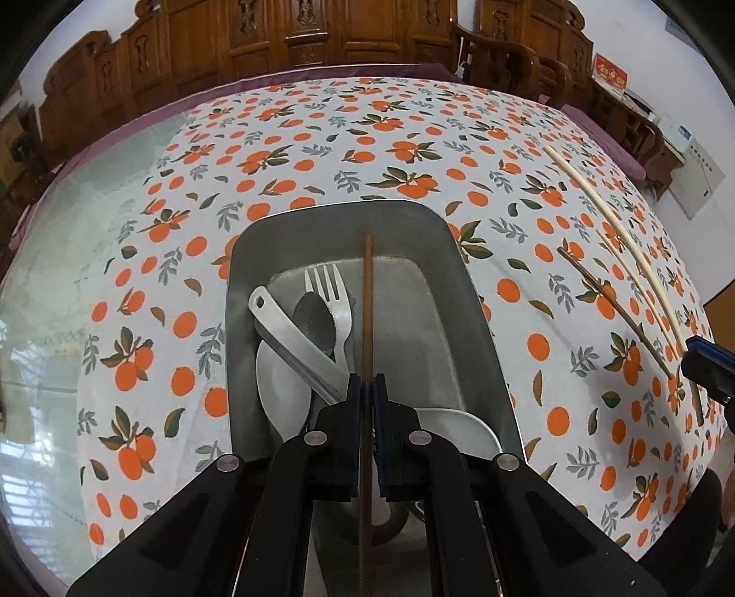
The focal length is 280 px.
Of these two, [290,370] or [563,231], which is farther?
[563,231]

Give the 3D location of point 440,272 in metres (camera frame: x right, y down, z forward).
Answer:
(0.048, -0.026, 0.177)

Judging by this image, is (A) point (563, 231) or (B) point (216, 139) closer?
(A) point (563, 231)

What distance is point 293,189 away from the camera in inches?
9.44

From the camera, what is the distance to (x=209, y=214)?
226mm

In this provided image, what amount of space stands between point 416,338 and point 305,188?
170mm

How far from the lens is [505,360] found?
174 mm

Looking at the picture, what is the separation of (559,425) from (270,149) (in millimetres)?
385

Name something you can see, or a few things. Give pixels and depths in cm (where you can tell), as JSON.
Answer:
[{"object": "dark brown chopstick", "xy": [366, 312]}, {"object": "metal tray", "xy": [478, 322], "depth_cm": 14.0}, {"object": "tablecloth", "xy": [322, 152], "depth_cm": 26.9}]

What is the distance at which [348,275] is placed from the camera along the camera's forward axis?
0.195 m

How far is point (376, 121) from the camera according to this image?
0.309 m

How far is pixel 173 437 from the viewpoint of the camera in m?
0.141

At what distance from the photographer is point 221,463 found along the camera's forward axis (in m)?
0.063

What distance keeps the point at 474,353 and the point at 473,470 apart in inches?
3.40

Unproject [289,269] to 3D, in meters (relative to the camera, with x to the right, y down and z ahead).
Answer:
(-0.055, -0.030, 0.192)

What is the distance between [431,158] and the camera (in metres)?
0.271

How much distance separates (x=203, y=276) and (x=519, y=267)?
25.8 cm

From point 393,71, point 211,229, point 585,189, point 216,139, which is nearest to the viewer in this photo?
point 585,189
